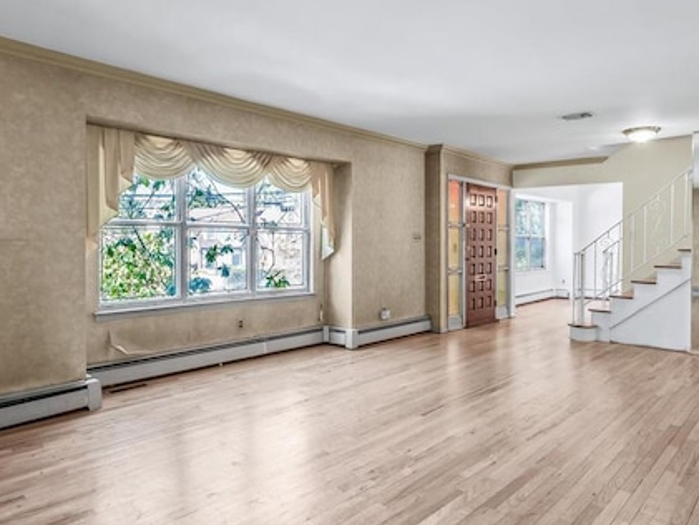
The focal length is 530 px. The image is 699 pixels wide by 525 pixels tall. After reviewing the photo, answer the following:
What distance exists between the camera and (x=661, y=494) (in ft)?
9.32

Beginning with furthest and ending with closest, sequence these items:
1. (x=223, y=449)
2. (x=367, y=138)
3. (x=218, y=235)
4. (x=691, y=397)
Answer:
(x=367, y=138) > (x=218, y=235) > (x=691, y=397) > (x=223, y=449)

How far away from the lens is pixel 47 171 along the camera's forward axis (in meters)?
3.86

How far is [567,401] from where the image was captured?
14.5ft

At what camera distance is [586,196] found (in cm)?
1164

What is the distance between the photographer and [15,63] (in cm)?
368

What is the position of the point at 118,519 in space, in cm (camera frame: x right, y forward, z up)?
(-110, 249, -122)

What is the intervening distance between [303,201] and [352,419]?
3.33 m

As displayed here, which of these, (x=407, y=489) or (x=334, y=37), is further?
(x=334, y=37)

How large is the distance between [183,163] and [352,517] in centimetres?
363

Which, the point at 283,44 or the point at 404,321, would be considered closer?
the point at 283,44

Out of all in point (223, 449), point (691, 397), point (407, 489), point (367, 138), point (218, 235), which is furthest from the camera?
point (367, 138)

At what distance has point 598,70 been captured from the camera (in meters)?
4.30

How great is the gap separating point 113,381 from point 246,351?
58.2 inches

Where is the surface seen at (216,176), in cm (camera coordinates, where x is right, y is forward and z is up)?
(-137, 532, 88)

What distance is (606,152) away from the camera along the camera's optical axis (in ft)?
25.8

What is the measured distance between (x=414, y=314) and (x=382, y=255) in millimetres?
1156

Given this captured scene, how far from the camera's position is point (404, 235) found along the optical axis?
24.3 ft

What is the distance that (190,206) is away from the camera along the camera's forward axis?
5.30m

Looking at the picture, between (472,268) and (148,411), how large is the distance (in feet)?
18.7

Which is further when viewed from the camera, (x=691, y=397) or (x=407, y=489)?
(x=691, y=397)

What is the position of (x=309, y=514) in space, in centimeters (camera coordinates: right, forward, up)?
(-20, 257, -122)

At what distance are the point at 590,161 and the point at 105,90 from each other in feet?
23.3
